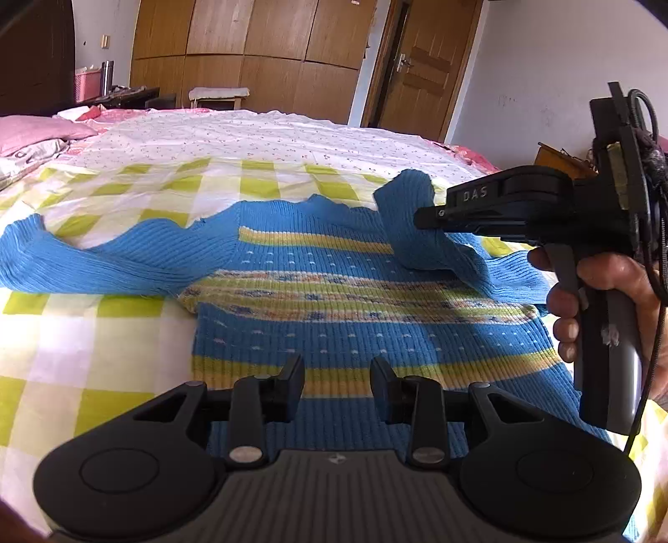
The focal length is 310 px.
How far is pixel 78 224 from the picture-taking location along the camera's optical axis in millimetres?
262

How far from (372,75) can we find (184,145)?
2.498m

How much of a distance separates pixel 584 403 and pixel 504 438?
14.5cm

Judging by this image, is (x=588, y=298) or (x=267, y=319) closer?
(x=588, y=298)

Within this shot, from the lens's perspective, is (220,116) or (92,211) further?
(220,116)

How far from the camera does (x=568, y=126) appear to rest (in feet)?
4.976

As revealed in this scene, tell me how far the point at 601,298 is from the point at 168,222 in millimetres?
339

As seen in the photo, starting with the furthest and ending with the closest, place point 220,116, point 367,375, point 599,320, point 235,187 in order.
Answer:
point 220,116, point 235,187, point 367,375, point 599,320

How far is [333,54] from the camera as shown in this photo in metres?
1.768

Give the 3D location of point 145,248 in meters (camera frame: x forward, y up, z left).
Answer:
(0.232, 0.036, 0.166)

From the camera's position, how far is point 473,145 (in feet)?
8.537

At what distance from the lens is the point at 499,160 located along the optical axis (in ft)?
7.467

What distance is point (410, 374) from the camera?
21.6 cm

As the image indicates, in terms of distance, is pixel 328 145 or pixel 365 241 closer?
pixel 365 241

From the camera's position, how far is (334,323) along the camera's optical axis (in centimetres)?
23.3

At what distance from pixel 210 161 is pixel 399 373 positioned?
0.465 m

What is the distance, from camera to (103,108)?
0.893 metres

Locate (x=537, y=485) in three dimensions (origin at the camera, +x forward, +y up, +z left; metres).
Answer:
(0.044, -0.039, -0.040)

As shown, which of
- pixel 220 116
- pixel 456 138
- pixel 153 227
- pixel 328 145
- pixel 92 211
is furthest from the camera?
pixel 456 138

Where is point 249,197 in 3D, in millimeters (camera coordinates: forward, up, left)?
(384, 121, 113)

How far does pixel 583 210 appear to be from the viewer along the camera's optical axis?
121 mm

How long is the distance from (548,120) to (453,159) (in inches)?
60.43

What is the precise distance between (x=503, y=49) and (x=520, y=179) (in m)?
3.191
